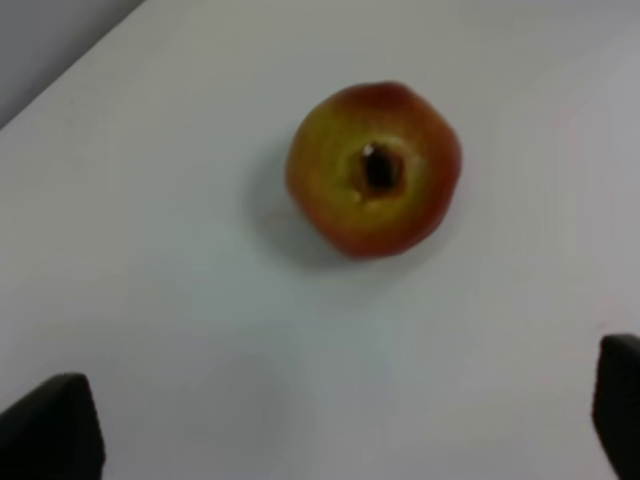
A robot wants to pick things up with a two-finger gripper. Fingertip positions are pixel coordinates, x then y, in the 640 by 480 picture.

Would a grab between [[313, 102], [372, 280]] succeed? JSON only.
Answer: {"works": true}

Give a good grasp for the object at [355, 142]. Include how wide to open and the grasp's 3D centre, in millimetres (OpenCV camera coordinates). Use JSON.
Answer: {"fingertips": [[293, 228], [463, 113]], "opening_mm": 90, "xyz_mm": [23, -32, 269]}

